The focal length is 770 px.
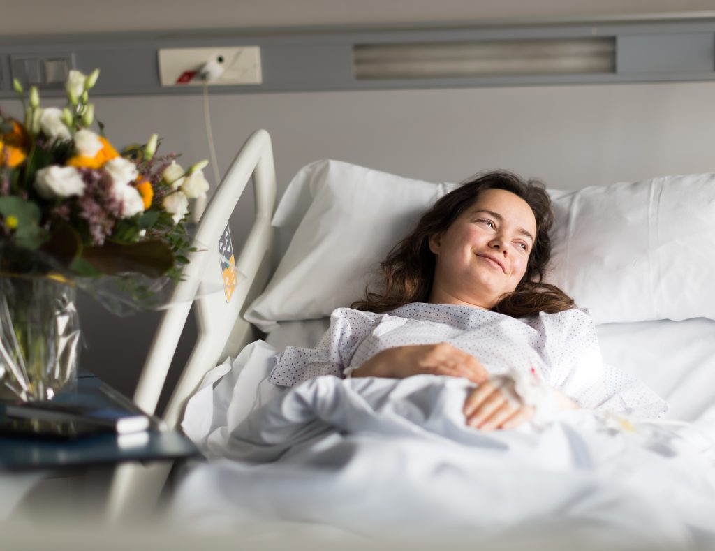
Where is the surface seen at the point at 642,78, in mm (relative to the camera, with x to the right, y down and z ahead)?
(859, -593, 2316)

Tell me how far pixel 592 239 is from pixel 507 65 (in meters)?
0.73

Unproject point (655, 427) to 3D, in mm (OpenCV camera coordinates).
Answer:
(564, 286, 1453)

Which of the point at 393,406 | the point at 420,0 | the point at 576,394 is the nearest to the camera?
the point at 393,406

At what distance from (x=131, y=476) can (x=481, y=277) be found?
88cm

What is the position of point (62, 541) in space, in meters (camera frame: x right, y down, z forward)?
(-0.26, 0.23, 0.67)

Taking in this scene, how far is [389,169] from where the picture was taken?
2529 mm

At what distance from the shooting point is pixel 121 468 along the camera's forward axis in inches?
49.4

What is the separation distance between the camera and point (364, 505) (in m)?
1.05

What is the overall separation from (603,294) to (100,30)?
5.91ft

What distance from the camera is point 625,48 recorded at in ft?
7.53

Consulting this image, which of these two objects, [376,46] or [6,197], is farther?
[376,46]

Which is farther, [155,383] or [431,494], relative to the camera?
[155,383]

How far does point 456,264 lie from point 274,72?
3.37ft

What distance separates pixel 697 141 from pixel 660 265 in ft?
2.32

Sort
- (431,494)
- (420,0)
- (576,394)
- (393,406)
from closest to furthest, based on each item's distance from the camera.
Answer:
1. (431,494)
2. (393,406)
3. (576,394)
4. (420,0)

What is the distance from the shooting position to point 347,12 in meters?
2.43

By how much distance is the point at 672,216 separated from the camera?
6.23ft

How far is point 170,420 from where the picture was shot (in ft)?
4.95

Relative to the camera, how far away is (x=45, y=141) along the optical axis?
1.13 meters

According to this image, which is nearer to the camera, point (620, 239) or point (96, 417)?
point (96, 417)

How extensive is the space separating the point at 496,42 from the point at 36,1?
150 centimetres

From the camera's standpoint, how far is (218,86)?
2.49 metres
